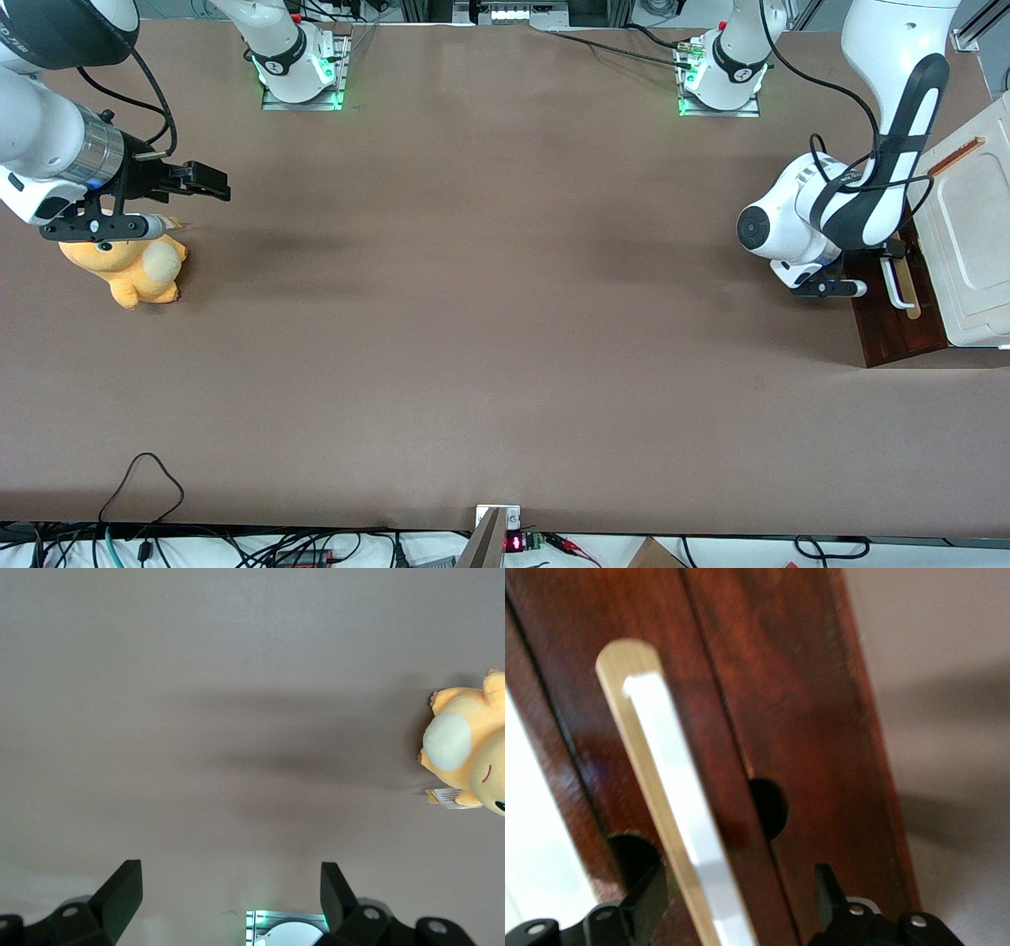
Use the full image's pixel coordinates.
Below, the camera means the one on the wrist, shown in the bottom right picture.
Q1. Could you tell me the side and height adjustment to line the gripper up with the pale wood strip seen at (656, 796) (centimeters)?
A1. left 4.1 centimeters and up 3.5 centimeters

